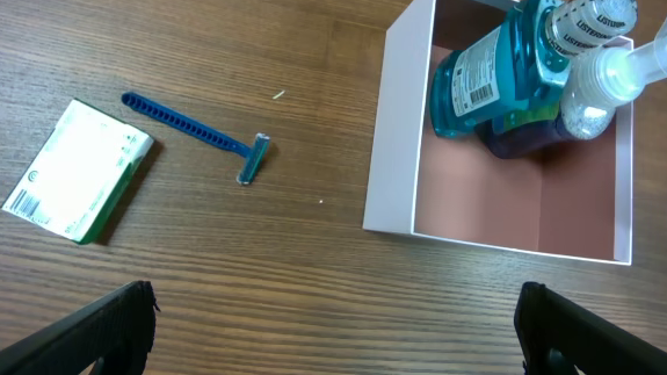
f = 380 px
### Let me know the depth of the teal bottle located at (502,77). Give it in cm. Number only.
25.9

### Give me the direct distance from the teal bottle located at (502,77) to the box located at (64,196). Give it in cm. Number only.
30.9

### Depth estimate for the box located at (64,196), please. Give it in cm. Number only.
25.1

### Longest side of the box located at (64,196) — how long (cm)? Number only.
8.4

